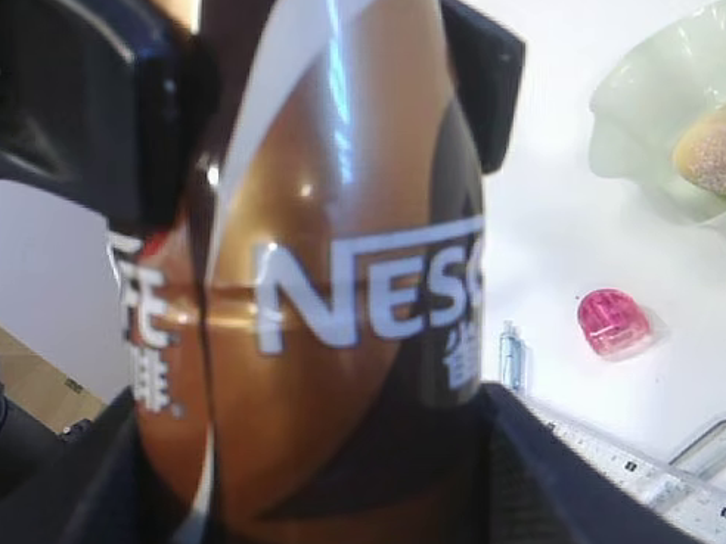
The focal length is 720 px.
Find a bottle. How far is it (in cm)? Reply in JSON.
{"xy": [303, 314], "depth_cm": 8.6}
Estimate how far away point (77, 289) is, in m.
1.403
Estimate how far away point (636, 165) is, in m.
0.514
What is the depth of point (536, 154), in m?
0.611
